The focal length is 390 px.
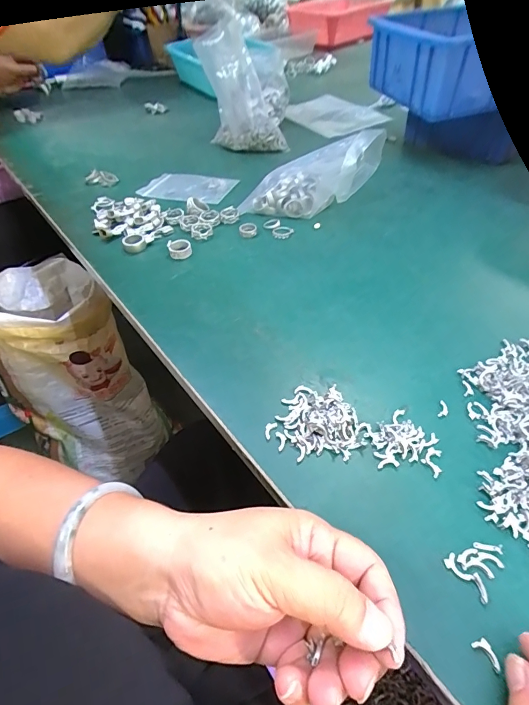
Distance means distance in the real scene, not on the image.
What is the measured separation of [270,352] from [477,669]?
226 millimetres

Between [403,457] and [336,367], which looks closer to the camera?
[403,457]

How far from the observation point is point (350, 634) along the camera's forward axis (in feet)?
0.512

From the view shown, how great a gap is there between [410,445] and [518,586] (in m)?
0.089

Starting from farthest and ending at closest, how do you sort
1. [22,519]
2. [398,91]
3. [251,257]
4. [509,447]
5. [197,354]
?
[398,91] → [251,257] → [197,354] → [509,447] → [22,519]

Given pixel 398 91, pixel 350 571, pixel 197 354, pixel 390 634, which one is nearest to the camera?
pixel 390 634

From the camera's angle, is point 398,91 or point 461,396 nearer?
point 461,396

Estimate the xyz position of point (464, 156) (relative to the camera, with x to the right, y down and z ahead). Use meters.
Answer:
(0.295, -0.288, 0.570)

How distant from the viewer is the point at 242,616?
0.528ft

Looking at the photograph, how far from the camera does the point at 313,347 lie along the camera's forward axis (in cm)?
32.5

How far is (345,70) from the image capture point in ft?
3.347

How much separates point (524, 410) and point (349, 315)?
152 mm

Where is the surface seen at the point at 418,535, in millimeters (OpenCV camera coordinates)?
(87, 104, 219)

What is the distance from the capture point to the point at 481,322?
33.5 centimetres

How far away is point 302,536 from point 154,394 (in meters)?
0.879

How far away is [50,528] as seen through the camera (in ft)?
0.703

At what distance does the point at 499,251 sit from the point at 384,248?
0.119 metres

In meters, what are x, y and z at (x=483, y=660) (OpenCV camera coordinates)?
(0.103, 0.145, 0.182)

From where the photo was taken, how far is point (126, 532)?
197mm

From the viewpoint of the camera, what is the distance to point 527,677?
16.2 cm

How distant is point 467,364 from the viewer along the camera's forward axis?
0.995 ft

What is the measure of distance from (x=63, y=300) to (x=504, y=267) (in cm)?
77.2

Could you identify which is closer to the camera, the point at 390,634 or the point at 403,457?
the point at 390,634
